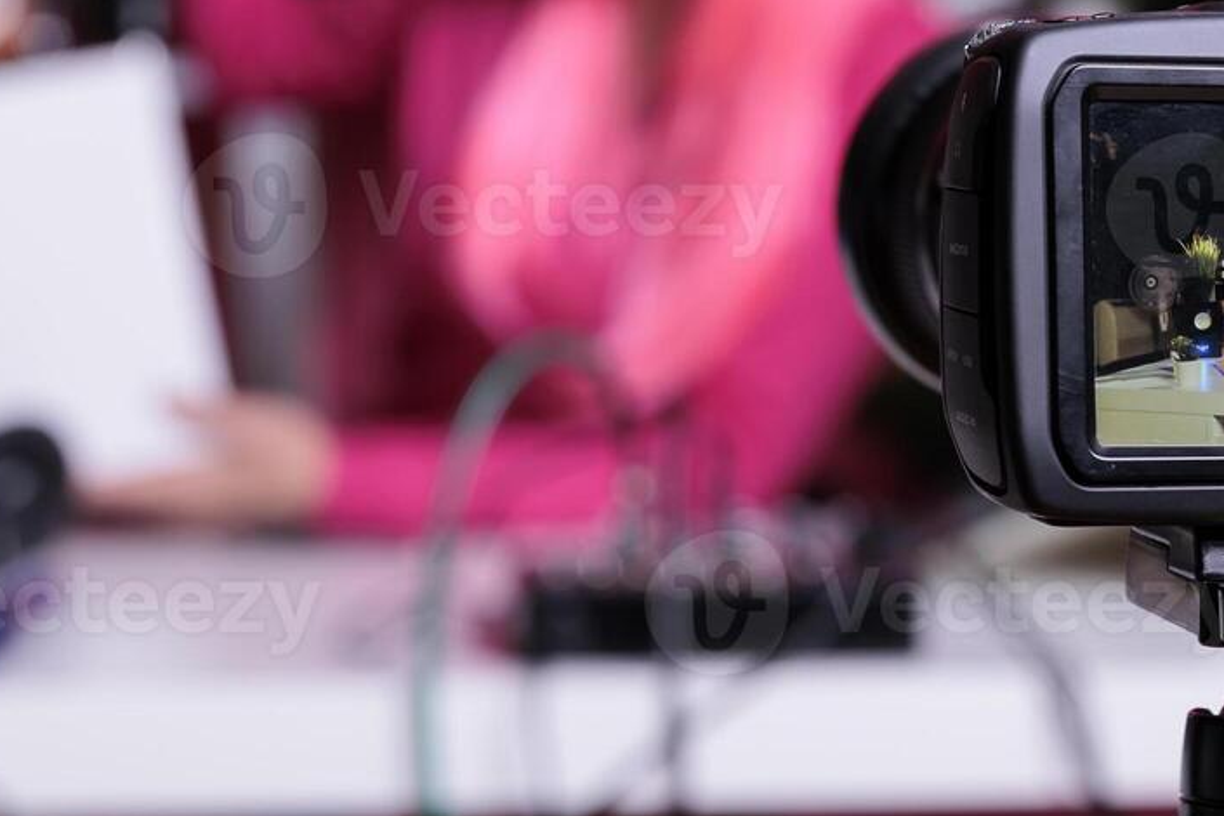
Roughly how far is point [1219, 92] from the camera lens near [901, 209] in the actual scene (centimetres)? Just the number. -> 8.6
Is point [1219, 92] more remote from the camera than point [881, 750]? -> No
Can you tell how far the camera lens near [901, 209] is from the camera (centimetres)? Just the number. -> 65.8
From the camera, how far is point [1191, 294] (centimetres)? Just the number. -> 60.0
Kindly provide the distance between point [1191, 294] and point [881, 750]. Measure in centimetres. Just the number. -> 40.8
